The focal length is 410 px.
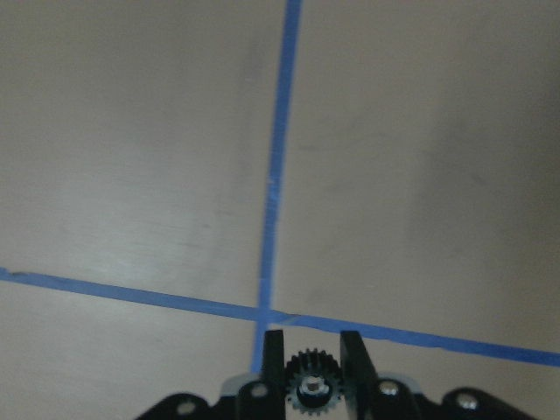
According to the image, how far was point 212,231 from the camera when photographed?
0.286m

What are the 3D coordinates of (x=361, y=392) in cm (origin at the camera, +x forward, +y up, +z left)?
(11.2, -5.0, -2.2)

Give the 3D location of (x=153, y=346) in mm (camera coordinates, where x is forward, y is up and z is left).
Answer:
(303, -102, 95)

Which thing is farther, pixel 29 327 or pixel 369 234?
pixel 29 327

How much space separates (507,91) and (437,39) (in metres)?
0.055

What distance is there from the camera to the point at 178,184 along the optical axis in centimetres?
28.3

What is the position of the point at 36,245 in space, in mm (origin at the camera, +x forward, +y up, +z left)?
(298, -26, 180)

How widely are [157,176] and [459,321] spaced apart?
232mm

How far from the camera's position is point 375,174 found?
0.271 m

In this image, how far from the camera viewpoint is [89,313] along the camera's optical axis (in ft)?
0.994

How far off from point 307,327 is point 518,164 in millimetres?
179

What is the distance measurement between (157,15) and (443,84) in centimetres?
19.1

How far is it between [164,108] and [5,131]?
4.64 inches

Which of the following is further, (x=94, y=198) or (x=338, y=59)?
(x=94, y=198)

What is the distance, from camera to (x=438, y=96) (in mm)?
261

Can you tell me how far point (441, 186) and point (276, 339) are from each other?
0.570 ft

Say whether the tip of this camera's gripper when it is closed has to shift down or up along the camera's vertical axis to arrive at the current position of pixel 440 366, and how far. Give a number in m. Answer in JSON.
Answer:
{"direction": "down", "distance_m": 0.053}

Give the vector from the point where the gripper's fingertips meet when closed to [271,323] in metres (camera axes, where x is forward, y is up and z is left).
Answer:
(0.133, -0.024, 0.019)

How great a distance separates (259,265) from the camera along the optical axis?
11.31 inches

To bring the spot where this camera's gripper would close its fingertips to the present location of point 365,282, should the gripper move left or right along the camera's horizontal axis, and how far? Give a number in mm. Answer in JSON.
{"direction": "right", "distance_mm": 46}

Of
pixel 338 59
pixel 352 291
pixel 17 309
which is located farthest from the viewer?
pixel 17 309

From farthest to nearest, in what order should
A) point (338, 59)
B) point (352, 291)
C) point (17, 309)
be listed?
point (17, 309) > point (352, 291) > point (338, 59)

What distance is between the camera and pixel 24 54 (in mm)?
278

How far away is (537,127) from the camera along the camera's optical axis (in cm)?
25.9

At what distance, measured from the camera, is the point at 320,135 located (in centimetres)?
27.0

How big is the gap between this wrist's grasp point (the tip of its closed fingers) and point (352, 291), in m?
0.130

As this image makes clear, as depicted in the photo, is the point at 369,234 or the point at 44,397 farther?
the point at 44,397
